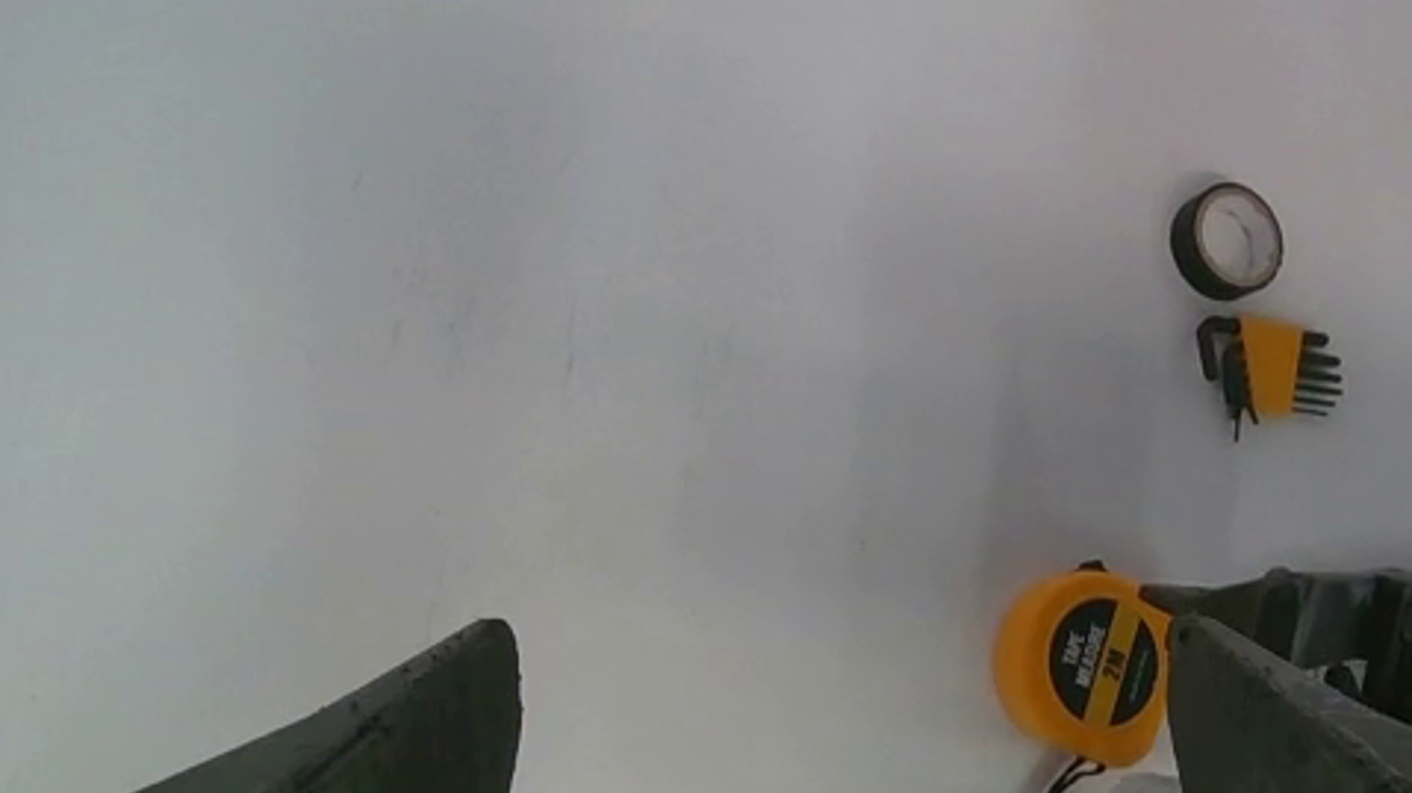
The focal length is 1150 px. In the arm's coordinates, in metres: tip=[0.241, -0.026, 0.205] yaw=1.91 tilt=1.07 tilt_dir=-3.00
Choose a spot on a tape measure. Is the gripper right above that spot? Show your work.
Tape measure: at (1080, 650)
Spot straight below the gripper: (615, 672)
Offset right in the image ~ 0.143 m
Offset up in the image ~ 0.007 m
Image right, in the arm's axes = (cos(yaw), sin(yaw)) = (cos(1.91), sin(1.91)) = (-0.333, 0.943)
Image up, in the arm's axes = (-sin(yaw), cos(yaw)) = (-0.943, -0.333)
Move = offset right * image right + offset up * image up = 0.143 * (-0.333, 0.943) + 0.007 * (-0.943, -0.333) = (-0.054, 0.133) m
Target = tip + move = (0.241, -0.026) + (-0.054, 0.133) = (0.187, 0.107) m
Distance to move = sqrt((-0.054)**2 + 0.133**2) = 0.144 m
Lined up (within 0.02 m)? 0.144 >= 0.02, so no
